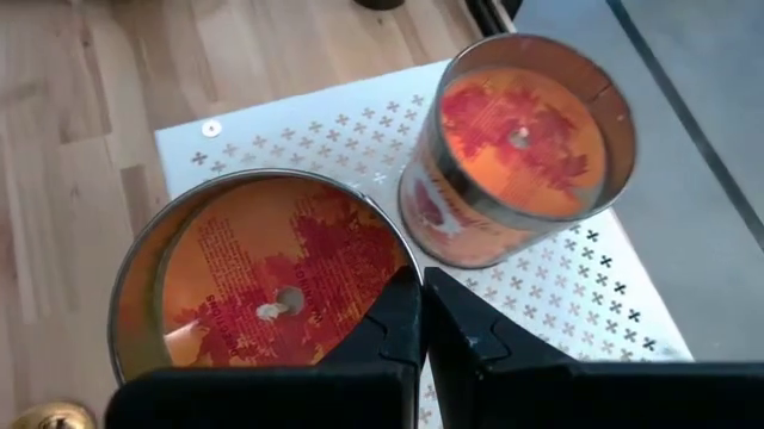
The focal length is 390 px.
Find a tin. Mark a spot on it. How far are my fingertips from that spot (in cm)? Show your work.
Where the fingertips would meet: pixel (427, 281), depth ≈ 10.9 cm
Tin: pixel (521, 166), depth ≈ 14.7 cm
Ahead = object depth − fingertip depth = 14.7 − 10.9 = 3.8 cm
Right of the fingertips ≈ 3.9 cm
Down from the fingertips ≈ -3.7 cm
Distance = √(ahead² + right² + down²) = √(3.8² + 3.9² + (-3.7)²) = 6.6 cm
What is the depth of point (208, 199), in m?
0.12
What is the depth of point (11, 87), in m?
0.36
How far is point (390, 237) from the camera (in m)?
0.12
